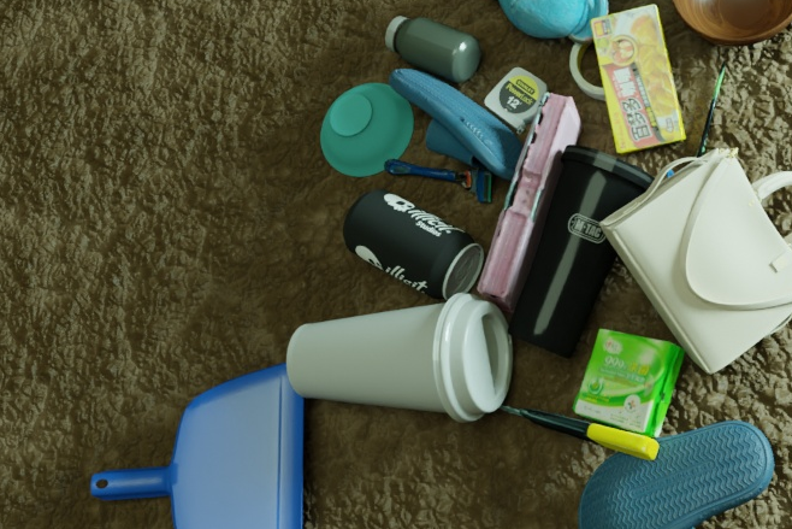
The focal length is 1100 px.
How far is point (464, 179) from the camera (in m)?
1.266
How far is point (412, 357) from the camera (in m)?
1.102
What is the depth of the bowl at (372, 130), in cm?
131.1
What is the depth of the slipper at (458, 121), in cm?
125.1
